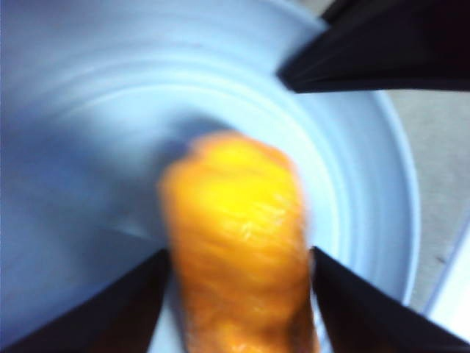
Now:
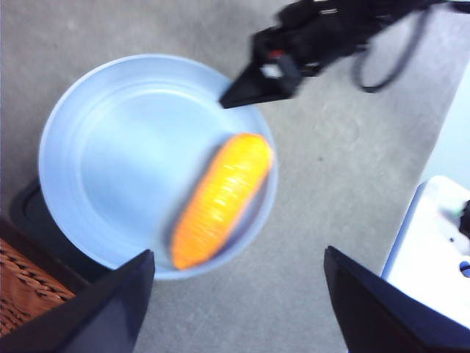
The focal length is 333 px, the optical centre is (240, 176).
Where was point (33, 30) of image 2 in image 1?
out of view
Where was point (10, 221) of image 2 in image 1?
out of view
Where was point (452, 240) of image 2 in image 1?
out of view
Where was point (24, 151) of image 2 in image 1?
out of view
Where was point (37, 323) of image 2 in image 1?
on the gripper
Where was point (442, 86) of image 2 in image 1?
out of view
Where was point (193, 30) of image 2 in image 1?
out of view
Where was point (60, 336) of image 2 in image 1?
on the gripper
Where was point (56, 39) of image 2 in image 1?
out of view
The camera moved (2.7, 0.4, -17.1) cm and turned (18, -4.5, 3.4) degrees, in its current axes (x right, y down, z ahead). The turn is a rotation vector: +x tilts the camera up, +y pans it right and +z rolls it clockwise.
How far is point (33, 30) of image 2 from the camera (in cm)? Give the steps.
Match in image 1: out of view, so can't triangulate
Depth ≈ 44.1 cm
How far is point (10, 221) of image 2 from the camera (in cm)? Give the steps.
Match in image 1: out of view, so can't triangulate
Depth ≈ 33.8 cm
